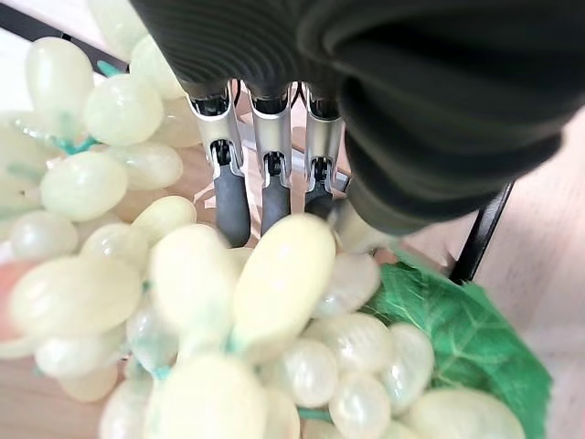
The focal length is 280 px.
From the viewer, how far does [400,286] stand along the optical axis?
130 millimetres

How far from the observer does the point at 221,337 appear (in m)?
0.086

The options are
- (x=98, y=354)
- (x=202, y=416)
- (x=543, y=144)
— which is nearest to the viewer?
(x=543, y=144)

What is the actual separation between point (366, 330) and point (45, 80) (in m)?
0.167

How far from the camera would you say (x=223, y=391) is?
2.91 inches

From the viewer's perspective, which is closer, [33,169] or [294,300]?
[294,300]

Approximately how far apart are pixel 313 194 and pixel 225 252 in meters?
0.050

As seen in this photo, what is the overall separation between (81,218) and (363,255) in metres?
0.113

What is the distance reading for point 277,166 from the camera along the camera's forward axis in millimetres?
136

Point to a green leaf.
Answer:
(456, 329)

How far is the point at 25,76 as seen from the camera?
0.119m

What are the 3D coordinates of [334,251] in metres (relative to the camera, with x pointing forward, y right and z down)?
(0.098, 0.012, 0.005)

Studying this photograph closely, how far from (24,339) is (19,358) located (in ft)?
0.073

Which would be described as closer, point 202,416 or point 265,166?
point 202,416

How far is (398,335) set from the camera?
0.116m

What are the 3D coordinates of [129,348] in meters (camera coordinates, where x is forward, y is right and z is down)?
(0.104, -0.061, 0.040)

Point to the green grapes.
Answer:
(228,312)

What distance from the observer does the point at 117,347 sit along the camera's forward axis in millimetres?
103

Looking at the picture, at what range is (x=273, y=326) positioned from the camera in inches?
3.37
